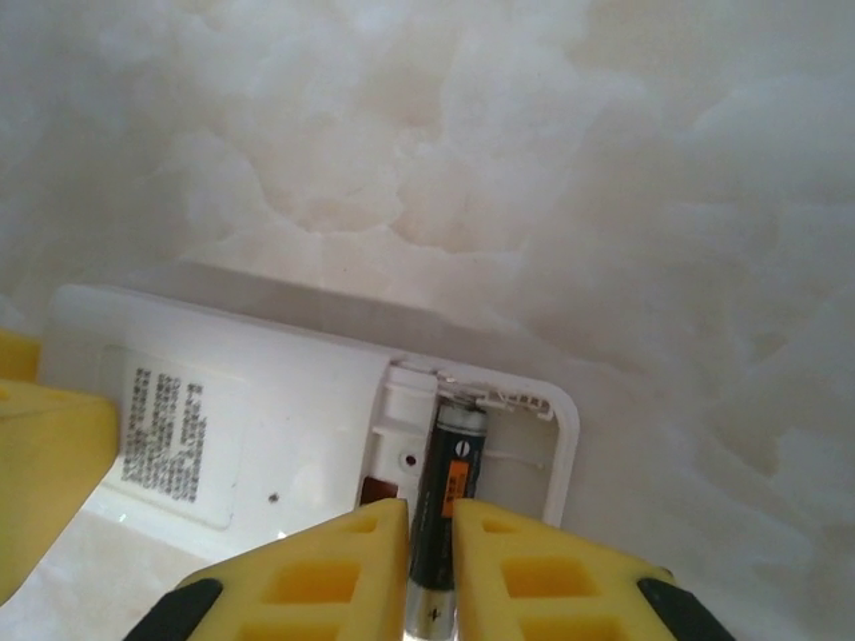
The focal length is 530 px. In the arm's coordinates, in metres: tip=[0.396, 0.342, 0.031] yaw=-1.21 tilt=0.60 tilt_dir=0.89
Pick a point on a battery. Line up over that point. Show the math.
Battery: pixel (458, 433)
Where the gripper would land: (437, 518)
Gap right in the image ≈ 0.005 m
Gap up in the image ≈ 0.015 m
Image right, in the arm's axes = (cos(yaw), sin(yaw)) = (cos(-1.21), sin(-1.21)) = (0.353, -0.936)
Image up, in the arm's axes = (-sin(yaw), cos(yaw)) = (0.936, 0.353)
Move = gap right × image right + gap up × image up = 0.005 × (0.353, -0.936) + 0.015 × (0.936, 0.353) = (0.016, 0.001) m
Goal = tip + move = (0.396, 0.342) + (0.016, 0.001) = (0.412, 0.343) m
Distance to move = √(0.016² + 0.001²) = 0.016 m
Already lined up (within 0.02 m)? 0.016 < 0.02, so yes
